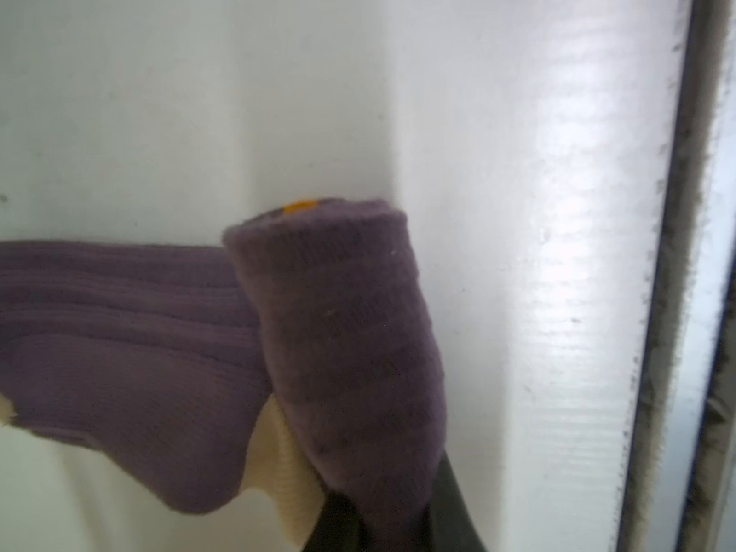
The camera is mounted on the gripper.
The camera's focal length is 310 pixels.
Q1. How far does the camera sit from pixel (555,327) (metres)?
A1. I'd estimate 0.085 m.

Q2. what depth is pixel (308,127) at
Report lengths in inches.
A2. 3.6 in.

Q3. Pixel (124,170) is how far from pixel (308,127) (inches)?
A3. 2.7 in

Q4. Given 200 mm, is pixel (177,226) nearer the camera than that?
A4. yes

